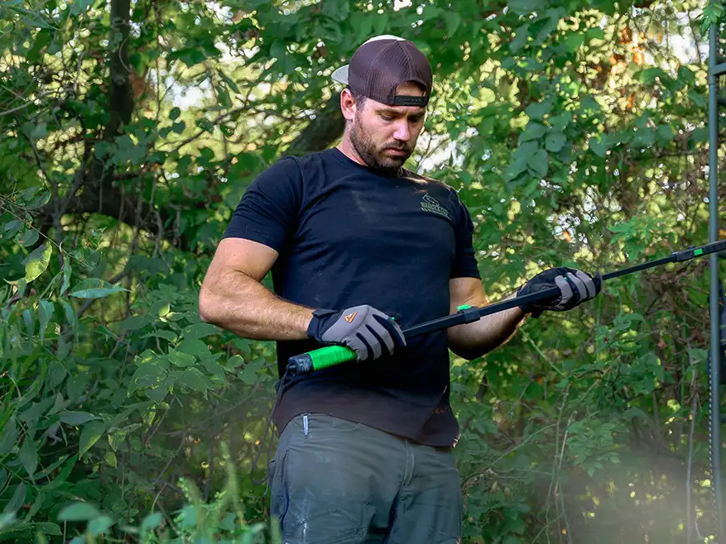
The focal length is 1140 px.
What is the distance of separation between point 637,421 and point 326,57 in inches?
88.6

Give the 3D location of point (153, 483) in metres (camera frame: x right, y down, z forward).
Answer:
(-0.91, 0.92, 4.96)

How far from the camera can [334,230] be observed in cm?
301

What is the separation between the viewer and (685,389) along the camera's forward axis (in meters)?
5.24

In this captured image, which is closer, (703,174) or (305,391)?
(305,391)

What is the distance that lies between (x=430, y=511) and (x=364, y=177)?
0.92 m

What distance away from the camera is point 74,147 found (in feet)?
19.7

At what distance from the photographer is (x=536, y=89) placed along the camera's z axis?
5.33m

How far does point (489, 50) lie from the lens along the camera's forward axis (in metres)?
5.46

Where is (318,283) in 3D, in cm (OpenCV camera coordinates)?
(-12, 3, 299)

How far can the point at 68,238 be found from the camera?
575cm

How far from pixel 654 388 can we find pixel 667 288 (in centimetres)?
60

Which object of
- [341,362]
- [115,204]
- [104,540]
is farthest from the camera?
[115,204]

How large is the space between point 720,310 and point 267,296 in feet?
7.50

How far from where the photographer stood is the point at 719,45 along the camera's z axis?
15.3 ft

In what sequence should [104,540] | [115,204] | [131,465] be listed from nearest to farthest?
[104,540], [131,465], [115,204]

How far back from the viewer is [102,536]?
3772 millimetres

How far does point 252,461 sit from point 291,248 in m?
2.50

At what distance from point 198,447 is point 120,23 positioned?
85.7 inches

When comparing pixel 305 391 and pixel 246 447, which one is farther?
pixel 246 447

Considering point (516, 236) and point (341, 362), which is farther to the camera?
point (516, 236)

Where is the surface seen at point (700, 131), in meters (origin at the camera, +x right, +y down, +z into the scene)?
(1.53, -0.64, 5.11)

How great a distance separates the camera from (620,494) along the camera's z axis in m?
5.22
